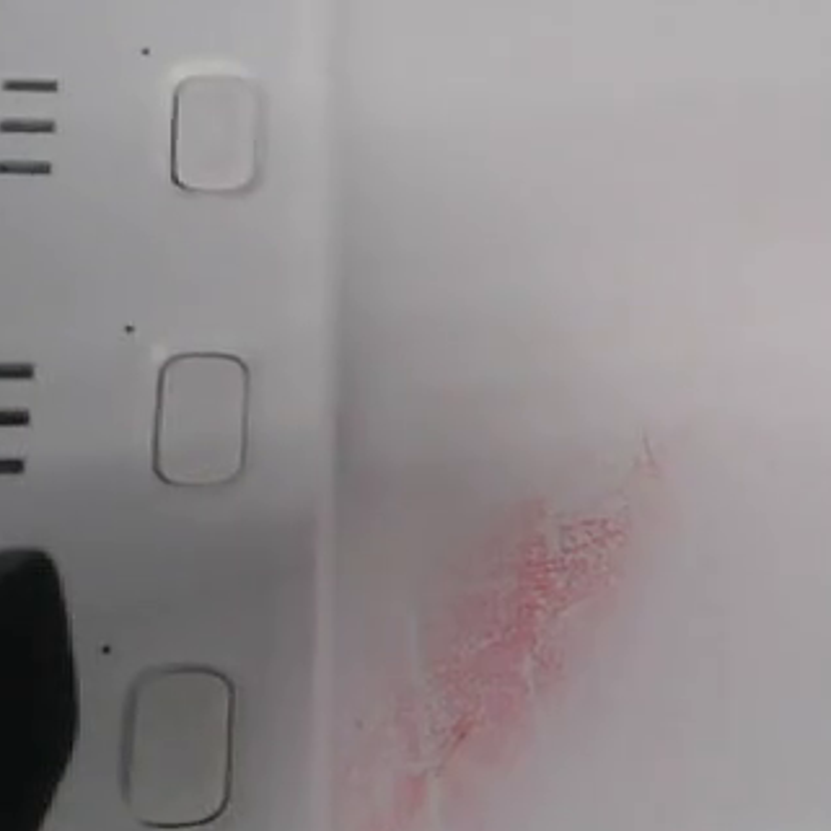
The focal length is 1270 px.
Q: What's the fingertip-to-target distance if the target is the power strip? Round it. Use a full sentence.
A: The distance separating the power strip from the fingertips is 4 inches.
